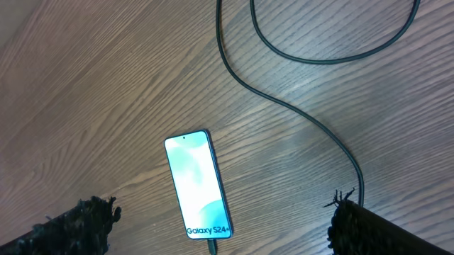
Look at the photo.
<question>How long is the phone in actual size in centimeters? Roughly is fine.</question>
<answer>16 cm.</answer>
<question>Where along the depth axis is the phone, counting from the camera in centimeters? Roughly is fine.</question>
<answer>33 cm.</answer>
